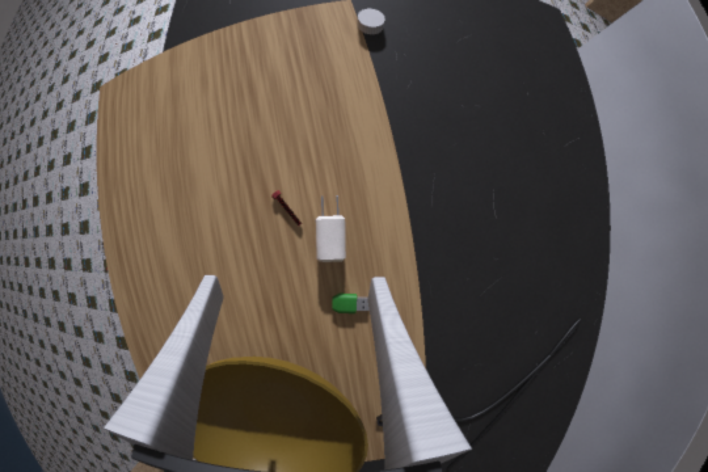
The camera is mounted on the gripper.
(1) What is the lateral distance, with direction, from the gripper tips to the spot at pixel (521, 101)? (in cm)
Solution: 23.7 centimetres right
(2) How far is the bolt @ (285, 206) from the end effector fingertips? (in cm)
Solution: 12.5 centimetres
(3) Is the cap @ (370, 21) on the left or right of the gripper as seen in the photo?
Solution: right
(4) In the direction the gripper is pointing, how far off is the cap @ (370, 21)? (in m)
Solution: 0.215 metres
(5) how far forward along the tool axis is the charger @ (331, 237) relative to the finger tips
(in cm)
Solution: 8.6 centimetres
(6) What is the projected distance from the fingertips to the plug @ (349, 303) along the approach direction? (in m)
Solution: 0.067 metres
